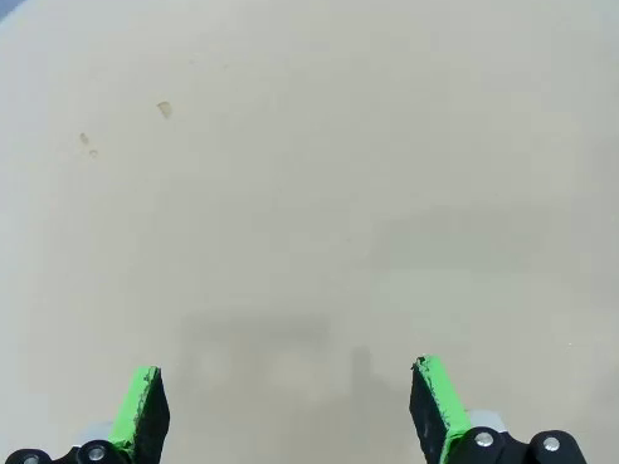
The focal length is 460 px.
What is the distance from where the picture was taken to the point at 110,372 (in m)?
0.250

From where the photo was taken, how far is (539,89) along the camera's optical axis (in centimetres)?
25.9

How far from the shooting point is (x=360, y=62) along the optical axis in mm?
269

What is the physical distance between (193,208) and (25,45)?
212 millimetres

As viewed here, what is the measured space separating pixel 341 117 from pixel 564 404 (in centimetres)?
21.9

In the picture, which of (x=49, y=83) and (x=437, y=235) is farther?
(x=49, y=83)

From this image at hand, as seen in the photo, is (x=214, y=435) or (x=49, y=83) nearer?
(x=214, y=435)

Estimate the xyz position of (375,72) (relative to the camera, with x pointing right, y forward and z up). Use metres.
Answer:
(0.040, 0.267, 0.098)

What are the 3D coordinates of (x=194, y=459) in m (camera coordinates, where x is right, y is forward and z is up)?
(-0.068, 0.239, -0.133)

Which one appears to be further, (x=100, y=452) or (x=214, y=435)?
(x=214, y=435)

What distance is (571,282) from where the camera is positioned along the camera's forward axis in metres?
0.240

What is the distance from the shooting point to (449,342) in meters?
0.240

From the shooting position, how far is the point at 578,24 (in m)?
0.265

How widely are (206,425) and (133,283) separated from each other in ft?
0.310

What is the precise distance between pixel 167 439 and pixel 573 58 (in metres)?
0.358

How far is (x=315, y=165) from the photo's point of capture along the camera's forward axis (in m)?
0.260

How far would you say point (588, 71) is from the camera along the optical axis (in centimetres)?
25.9

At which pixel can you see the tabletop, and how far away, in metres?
(310, 138), 0.263 metres
